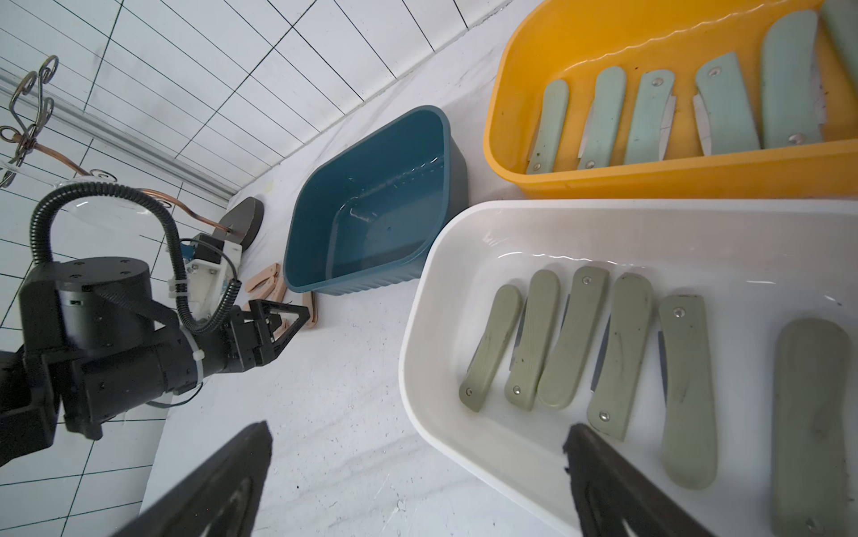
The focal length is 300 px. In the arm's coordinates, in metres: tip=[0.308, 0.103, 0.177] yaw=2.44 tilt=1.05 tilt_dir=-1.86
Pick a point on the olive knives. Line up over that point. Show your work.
Olive knives: at (570, 334)
Spot straight below the gripper: (547, 434)
Gap right in the image ≈ 0.028 m
Gap up in the image ≈ 0.059 m
Image right, in the arm's axes = (cos(yaw), sin(yaw)) = (cos(2.44), sin(2.44)) = (-0.764, 0.645)
Image up, in the arm's axes = (-sin(yaw), cos(yaw)) = (-0.645, -0.764)
Move = gap right × image right + gap up × image up = 0.028 × (-0.764, 0.645) + 0.059 × (-0.645, -0.764) = (-0.059, -0.027) m
New position = tip + move = (0.308, 0.103) + (-0.059, -0.027) = (0.249, 0.076) m
Distance to move = √((-0.059)² + (-0.027)²) = 0.065 m
Lined up before the move (within 0.02 m)? 0.065 ≥ 0.02, so no
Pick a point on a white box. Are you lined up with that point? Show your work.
White box: at (463, 222)
Spot straight below the gripper: (547, 434)
Gap right in the image ≈ -0.024 m
Gap up in the image ≈ 0.140 m
Image right, in the arm's axes = (cos(yaw), sin(yaw)) = (cos(2.44), sin(2.44)) = (-0.764, 0.645)
Image up, in the arm's axes = (-sin(yaw), cos(yaw)) = (-0.645, -0.764)
Move = gap right × image right + gap up × image up = -0.024 × (-0.764, 0.645) + 0.140 × (-0.645, -0.764) = (-0.072, -0.122) m
New position = tip + move = (0.308, 0.103) + (-0.072, -0.122) = (0.236, -0.019) m
Distance to move = √((-0.072)² + (-0.122)²) = 0.142 m
Lined up (within 0.02 m)? 0.142 ≥ 0.02, so no
